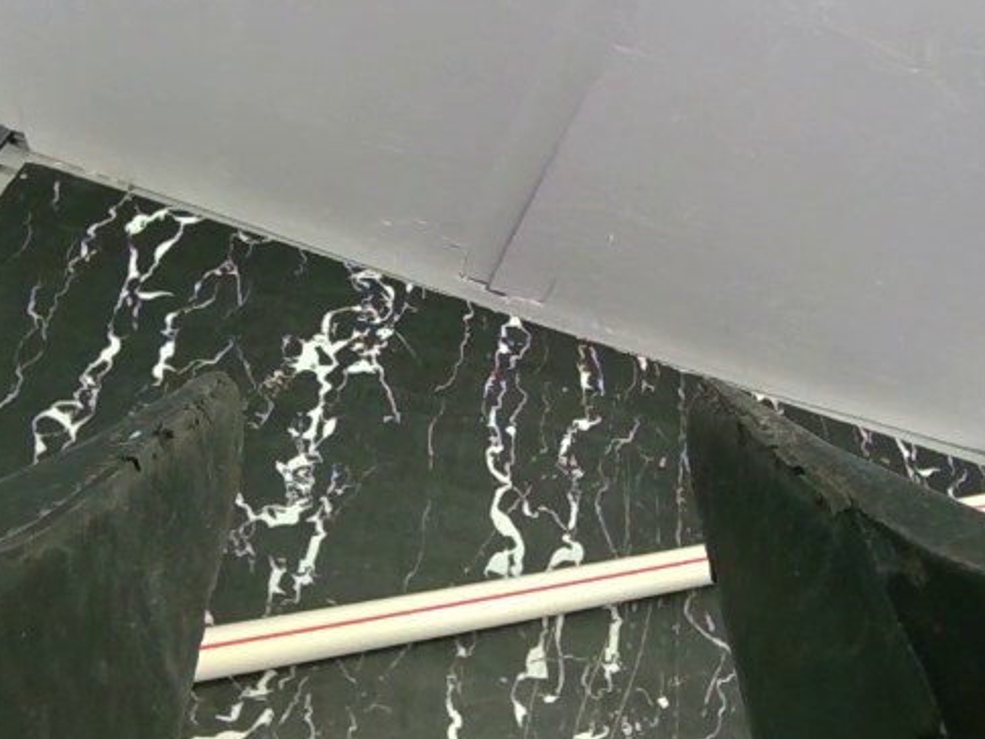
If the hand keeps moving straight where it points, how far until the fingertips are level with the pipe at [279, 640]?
0.068 meters
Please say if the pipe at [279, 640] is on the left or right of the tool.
Left
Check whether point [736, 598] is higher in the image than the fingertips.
No
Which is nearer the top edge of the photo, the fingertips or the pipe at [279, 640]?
The fingertips
